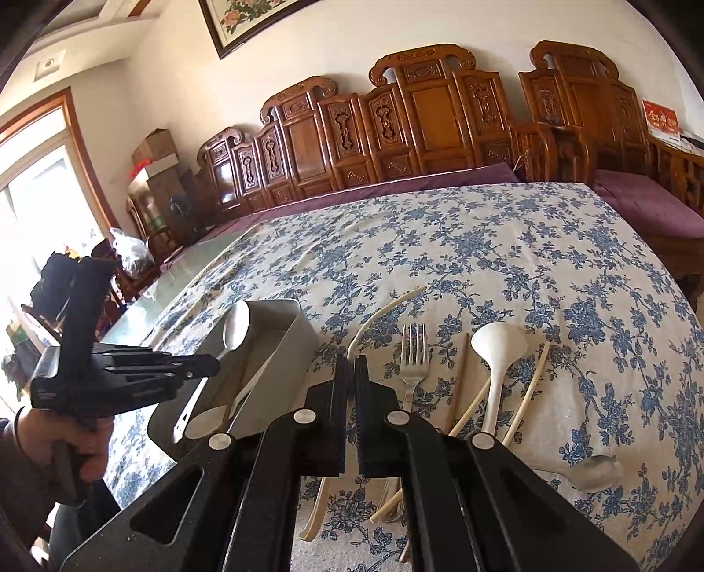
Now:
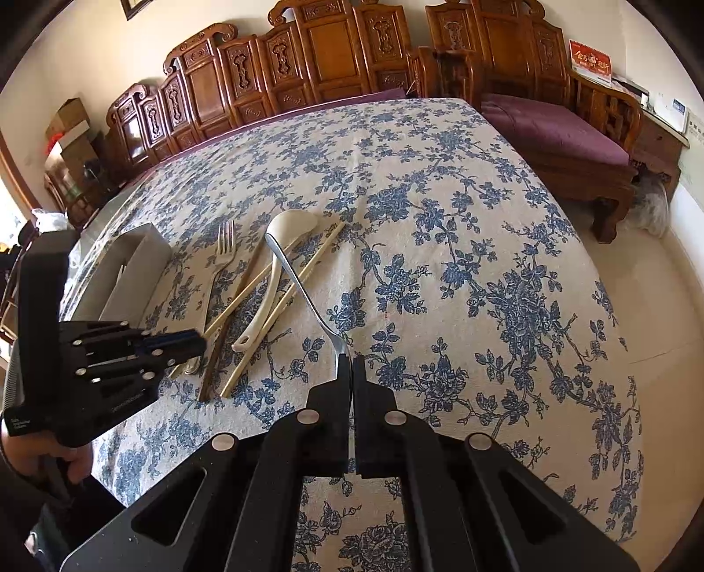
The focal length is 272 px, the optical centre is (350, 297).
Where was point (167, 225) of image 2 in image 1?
[300, 300]
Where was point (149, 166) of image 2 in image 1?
[241, 215]
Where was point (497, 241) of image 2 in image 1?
[668, 362]
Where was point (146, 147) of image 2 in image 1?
[239, 195]
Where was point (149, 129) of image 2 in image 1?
[243, 177]
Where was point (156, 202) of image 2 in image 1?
[271, 263]
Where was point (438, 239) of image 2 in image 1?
[633, 364]
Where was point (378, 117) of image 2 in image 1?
[522, 204]
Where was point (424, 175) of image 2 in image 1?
[601, 286]
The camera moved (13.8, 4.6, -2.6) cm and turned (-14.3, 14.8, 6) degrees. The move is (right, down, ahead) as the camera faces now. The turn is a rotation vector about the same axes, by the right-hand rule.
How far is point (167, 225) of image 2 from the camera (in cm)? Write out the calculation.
In image 1: (300, 300)
Lens distortion: too large to triangulate
Estimated depth: about 37.5 cm
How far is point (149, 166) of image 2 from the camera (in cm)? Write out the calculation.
In image 1: (241, 215)
Lens distortion: too large to triangulate
Estimated depth: about 129.9 cm
